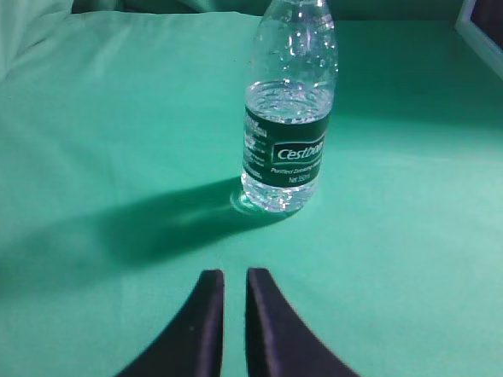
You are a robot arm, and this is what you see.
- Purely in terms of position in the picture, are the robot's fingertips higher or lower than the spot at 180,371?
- The robot's fingertips are higher in the picture.
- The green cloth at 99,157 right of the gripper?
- No.
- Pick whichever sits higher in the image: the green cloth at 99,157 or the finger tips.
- The green cloth at 99,157 is higher in the image.
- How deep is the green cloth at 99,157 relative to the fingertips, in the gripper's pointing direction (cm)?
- The green cloth at 99,157 is 27.0 centimetres ahead.
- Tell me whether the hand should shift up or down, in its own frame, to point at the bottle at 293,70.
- To aim directly at the bottle at 293,70, the end effector must shift, in its own frame, up.
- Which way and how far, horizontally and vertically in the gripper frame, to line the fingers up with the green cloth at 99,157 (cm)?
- It's 12.4 centimetres to the left and 3.7 centimetres down in the gripper's frame.
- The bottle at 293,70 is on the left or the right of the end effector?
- I'd say right.
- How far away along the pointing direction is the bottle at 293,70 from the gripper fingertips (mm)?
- Close to 161 millimetres.
